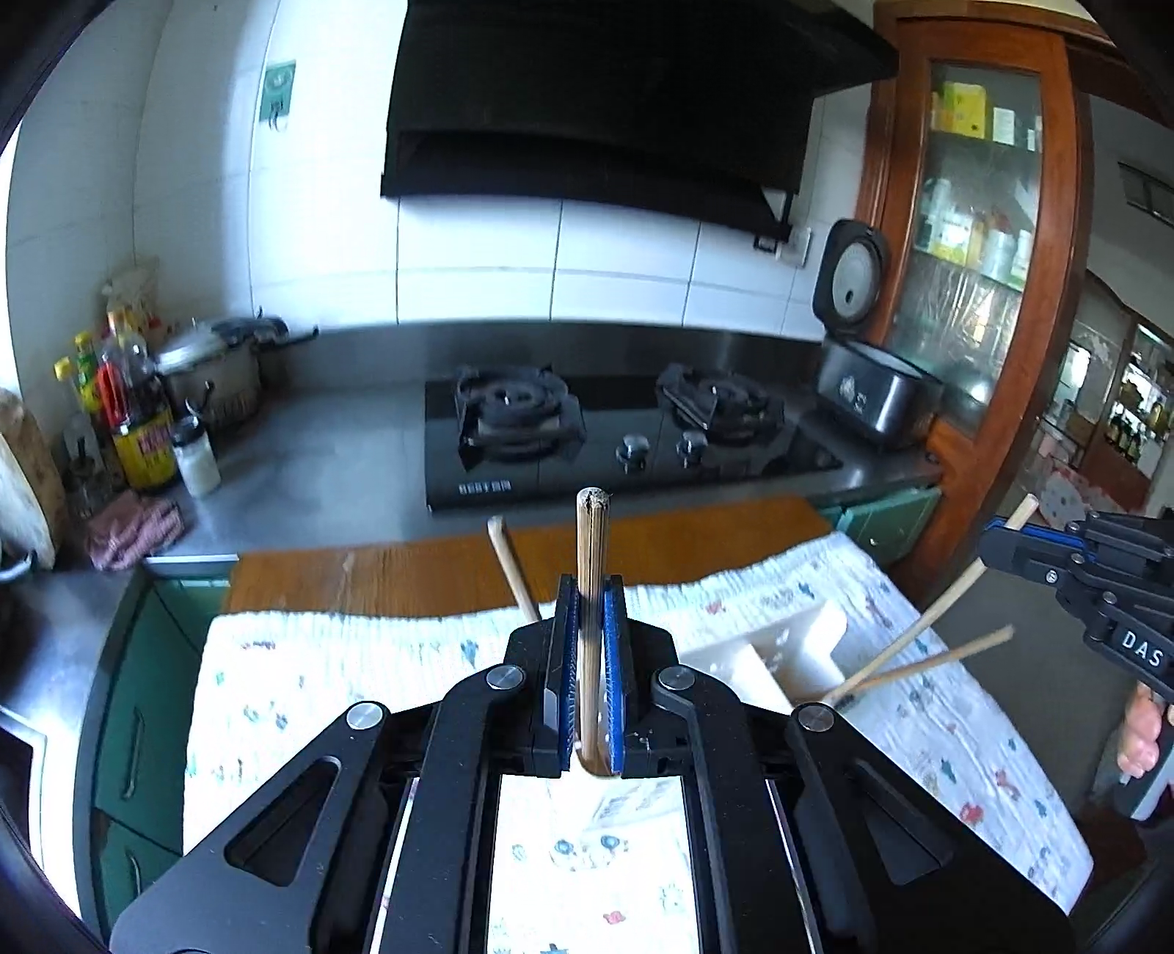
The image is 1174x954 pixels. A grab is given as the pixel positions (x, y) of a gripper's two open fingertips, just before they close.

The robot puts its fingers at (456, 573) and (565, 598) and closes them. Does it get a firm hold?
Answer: Yes

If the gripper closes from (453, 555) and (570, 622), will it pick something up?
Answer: Yes

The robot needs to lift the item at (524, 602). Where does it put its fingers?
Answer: [[491, 608], [533, 568]]

